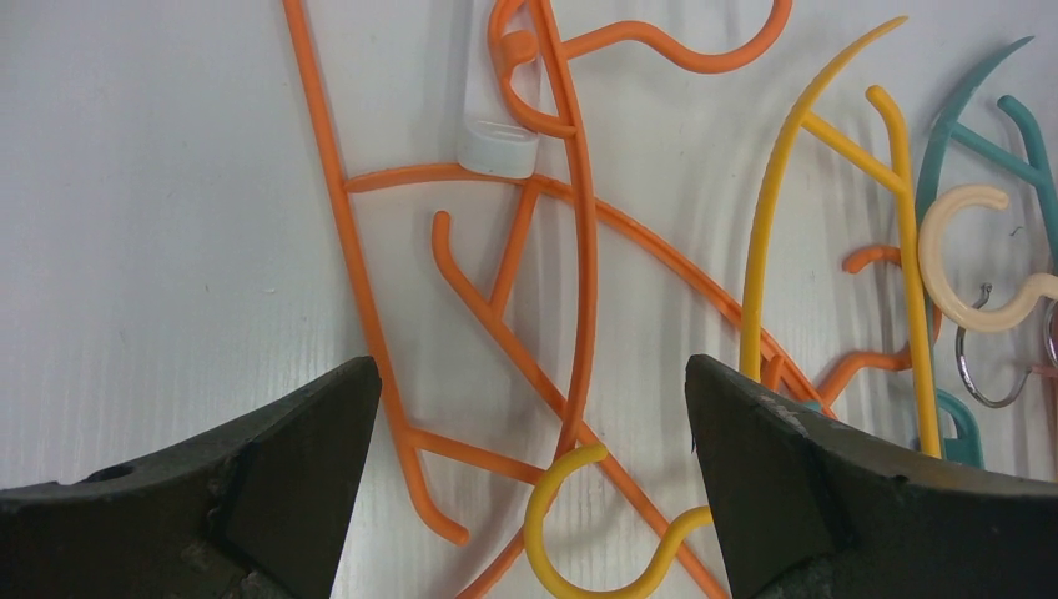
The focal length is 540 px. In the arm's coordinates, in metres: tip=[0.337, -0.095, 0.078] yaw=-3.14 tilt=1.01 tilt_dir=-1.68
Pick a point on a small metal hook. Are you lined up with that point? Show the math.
Small metal hook: pixel (1004, 402)
Going straight down, the gripper lands at: (502, 368)
Gap right in the image ~ 0.242 m
Gap up in the image ~ -0.018 m
Image right, in the arm's axes = (cos(yaw), sin(yaw)) = (cos(-3.14), sin(-3.14)) = (-1.000, -0.002)
Image up, in the arm's axes = (-sin(yaw), cos(yaw)) = (0.002, -1.000)
Move = gap right * image right + gap up * image up = 0.242 * (-1.000, -0.002) + (-0.018) * (0.002, -1.000) = (-0.242, 0.018) m
Target = tip + move = (0.337, -0.095) + (-0.242, 0.018) = (0.095, -0.077) m
Distance to move = sqrt((-0.242)**2 + 0.018**2) = 0.243 m
Lined up (within 0.02 m)? 0.243 >= 0.02, so no
